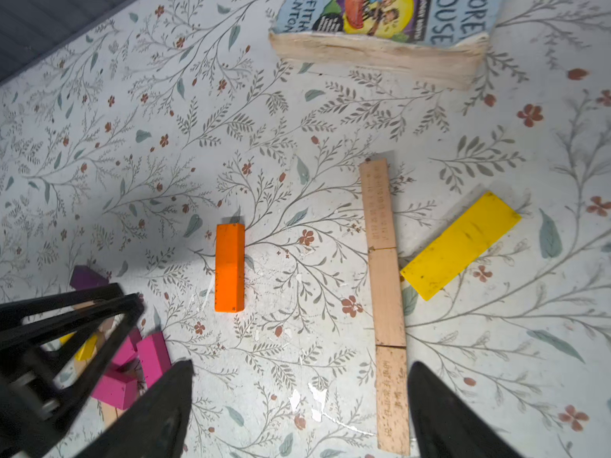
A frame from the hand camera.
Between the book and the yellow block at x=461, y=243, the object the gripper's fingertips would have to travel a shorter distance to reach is the yellow block.
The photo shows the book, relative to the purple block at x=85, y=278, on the right.
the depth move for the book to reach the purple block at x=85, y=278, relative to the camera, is farther
